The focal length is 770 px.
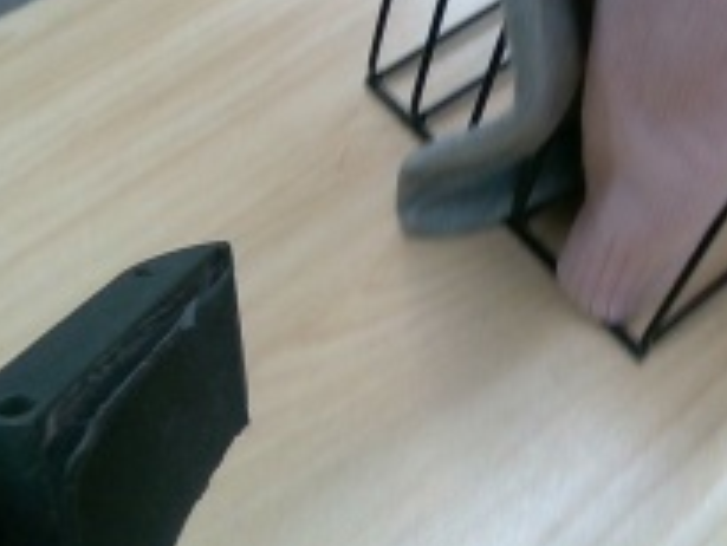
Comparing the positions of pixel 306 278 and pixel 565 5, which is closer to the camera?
pixel 565 5

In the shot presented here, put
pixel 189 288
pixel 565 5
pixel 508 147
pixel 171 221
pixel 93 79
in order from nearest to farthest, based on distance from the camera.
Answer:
pixel 189 288 → pixel 565 5 → pixel 508 147 → pixel 171 221 → pixel 93 79

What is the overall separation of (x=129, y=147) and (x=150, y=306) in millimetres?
260

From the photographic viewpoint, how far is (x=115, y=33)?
1.190 ft

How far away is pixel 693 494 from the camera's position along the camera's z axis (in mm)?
210

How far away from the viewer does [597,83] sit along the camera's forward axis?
19.3cm

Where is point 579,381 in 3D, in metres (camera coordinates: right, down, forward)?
(0.068, 0.034, 0.234)

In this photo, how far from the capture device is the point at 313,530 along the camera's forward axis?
0.758 ft

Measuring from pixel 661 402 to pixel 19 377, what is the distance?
0.198 m

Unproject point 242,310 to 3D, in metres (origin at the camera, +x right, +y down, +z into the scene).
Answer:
(-0.039, 0.012, 0.274)

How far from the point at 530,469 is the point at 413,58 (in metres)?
0.178

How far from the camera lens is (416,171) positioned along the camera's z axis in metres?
0.249

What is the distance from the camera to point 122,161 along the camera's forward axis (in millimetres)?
320

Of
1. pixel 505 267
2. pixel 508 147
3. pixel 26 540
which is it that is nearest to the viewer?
pixel 26 540

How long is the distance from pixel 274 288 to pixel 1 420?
0.213m

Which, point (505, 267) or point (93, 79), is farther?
point (93, 79)

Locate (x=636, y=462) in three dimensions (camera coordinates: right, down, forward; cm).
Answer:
(8.0, 5.6, 21.8)

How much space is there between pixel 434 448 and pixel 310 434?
0.039m

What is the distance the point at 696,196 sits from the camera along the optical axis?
0.196m

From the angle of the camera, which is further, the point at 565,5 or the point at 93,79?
the point at 93,79

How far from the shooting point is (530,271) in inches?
10.13

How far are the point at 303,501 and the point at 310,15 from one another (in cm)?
21.2

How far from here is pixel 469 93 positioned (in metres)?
0.302
